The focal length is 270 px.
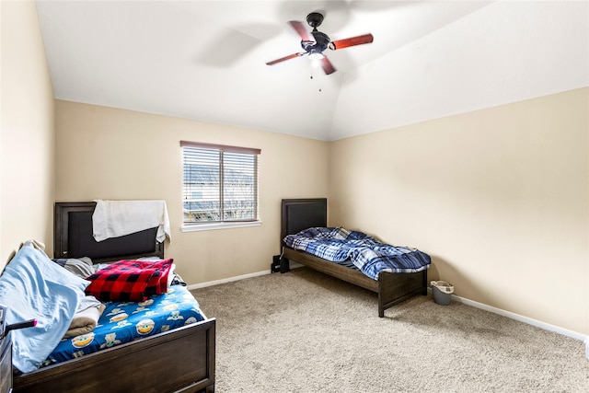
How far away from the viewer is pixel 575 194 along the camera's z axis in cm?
243

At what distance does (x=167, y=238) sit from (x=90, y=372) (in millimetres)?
2137

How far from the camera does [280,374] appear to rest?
1.91 m

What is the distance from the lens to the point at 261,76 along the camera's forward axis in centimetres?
323

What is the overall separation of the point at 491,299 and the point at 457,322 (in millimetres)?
601

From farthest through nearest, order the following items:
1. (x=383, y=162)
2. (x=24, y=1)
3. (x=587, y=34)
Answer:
(x=383, y=162) → (x=587, y=34) → (x=24, y=1)

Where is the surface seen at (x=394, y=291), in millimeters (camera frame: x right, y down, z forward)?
(1093, 1037, 2963)

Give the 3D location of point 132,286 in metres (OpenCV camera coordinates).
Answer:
(-1.12, 0.63, 1.88)

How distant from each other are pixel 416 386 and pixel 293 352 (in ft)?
2.94

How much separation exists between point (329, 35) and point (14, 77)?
239 cm

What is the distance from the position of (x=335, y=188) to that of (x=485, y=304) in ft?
8.76

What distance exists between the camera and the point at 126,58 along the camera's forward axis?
2.63m

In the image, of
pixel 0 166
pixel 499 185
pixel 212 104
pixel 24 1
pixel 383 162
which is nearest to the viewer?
pixel 0 166

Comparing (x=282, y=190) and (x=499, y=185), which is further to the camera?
(x=282, y=190)

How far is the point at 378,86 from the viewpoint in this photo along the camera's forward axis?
3.45 m

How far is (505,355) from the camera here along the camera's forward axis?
2.12 metres

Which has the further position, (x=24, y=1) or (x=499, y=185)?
(x=499, y=185)

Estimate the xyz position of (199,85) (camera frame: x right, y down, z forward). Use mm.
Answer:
(-1096, -1281, 3115)

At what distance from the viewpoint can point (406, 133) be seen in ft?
12.2

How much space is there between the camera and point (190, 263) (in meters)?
3.54

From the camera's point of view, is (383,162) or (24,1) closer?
(24,1)

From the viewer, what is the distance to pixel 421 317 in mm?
2773

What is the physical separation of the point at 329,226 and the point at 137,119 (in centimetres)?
338
